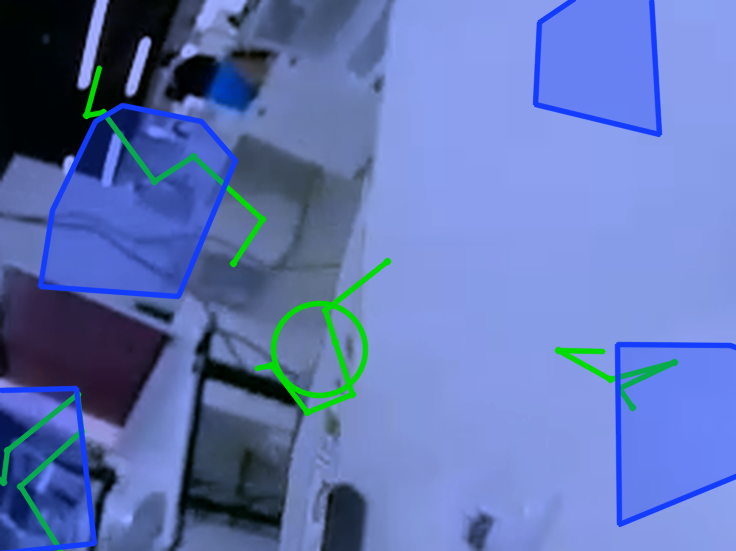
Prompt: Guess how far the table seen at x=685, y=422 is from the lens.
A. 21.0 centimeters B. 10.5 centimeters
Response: A

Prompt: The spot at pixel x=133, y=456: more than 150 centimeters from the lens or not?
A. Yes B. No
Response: B

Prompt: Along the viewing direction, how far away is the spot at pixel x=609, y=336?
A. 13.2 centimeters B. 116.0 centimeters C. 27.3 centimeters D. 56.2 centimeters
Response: C

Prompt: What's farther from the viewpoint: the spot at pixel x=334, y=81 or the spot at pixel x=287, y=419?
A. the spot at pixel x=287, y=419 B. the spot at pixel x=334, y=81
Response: B

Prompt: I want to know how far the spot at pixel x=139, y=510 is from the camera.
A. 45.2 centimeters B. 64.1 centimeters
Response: A

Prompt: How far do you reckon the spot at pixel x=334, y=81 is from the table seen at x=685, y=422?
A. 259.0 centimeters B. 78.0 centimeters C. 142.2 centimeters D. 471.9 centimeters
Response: A

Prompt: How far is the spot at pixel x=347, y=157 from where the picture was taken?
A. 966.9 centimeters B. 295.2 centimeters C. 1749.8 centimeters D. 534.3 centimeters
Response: B

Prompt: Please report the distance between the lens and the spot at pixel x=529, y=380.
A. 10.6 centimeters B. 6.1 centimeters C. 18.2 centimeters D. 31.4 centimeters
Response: D

